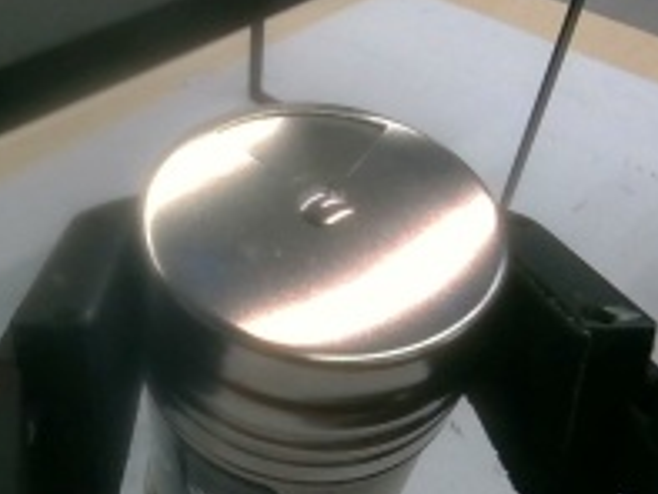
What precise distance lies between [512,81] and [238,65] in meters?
0.207

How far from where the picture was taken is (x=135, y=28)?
5.94 inches

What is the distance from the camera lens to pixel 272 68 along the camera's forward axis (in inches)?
21.71

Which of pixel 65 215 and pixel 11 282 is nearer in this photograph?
pixel 11 282

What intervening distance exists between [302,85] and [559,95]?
18.9 centimetres

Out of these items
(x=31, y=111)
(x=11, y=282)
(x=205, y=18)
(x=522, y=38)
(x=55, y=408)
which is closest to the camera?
(x=55, y=408)

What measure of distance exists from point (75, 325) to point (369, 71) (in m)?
0.514

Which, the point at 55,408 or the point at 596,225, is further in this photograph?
the point at 596,225

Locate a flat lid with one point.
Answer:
(305,328)

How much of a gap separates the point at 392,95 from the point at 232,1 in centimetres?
37.9

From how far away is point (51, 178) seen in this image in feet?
1.420

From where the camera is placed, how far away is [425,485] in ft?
1.046

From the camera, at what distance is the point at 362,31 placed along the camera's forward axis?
1.983 ft

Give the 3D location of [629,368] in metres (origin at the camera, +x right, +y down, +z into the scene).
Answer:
(0.029, 0.012, 0.075)

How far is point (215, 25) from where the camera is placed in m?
0.168

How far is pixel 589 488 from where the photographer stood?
0.262 feet

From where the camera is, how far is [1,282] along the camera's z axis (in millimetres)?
370

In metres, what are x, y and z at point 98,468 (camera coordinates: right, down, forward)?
(-0.024, 0.023, 0.072)
